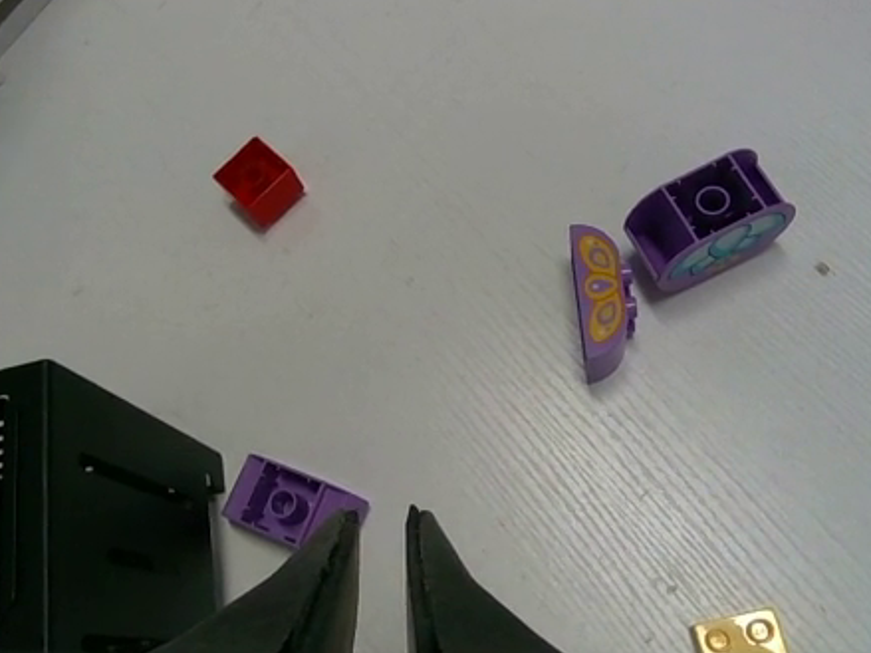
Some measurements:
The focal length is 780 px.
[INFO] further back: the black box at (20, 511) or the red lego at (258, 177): The red lego
